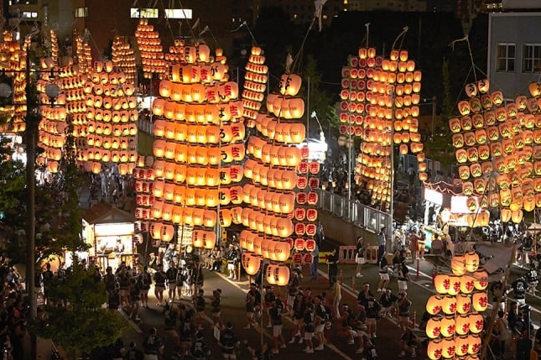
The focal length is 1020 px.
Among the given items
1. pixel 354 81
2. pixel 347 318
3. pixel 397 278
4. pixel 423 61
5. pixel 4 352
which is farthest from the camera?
pixel 423 61

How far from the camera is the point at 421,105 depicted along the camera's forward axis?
6911 cm

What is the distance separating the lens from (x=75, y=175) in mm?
36044

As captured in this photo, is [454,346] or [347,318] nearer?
[454,346]

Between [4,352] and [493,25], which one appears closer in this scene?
[4,352]

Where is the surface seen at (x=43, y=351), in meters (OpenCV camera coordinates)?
(-5.70, 4.29, 25.39)

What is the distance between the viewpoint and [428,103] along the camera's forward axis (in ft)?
206

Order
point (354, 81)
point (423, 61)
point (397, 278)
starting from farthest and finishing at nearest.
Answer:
point (423, 61) > point (354, 81) > point (397, 278)

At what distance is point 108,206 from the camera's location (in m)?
36.8

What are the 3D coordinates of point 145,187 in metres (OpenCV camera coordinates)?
(-4.72, 0.29, 38.30)

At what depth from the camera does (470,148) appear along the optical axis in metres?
40.9

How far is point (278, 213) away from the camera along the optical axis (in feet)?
108

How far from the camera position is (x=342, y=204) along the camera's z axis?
45188mm

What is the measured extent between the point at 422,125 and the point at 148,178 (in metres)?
32.5

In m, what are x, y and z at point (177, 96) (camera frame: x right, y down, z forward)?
(-3.33, -2.97, 36.32)

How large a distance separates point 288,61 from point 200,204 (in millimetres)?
5868

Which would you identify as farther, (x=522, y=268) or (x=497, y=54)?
(x=497, y=54)

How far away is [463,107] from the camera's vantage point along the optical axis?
41.4m

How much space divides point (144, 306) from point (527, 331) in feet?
43.2

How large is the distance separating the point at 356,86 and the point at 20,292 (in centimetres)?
2285

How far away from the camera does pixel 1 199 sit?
34.3 meters

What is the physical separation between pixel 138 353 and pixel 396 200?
26.5 metres

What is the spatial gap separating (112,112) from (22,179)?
576 inches
